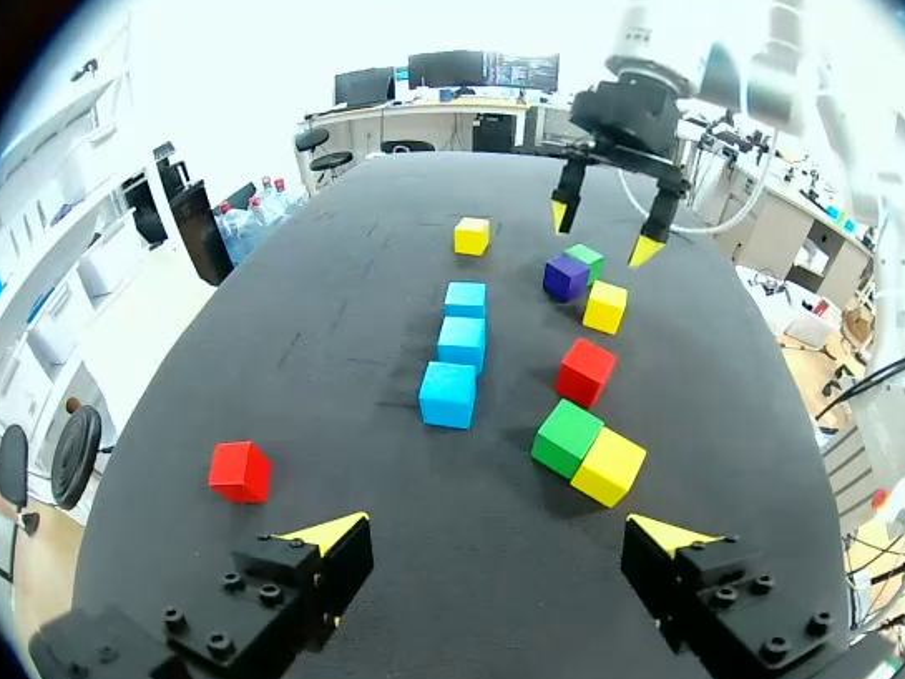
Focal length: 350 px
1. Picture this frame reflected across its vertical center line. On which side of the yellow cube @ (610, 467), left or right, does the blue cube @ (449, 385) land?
right
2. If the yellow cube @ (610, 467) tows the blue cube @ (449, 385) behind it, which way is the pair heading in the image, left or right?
right
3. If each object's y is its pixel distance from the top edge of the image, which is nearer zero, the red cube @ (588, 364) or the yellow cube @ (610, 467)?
the red cube
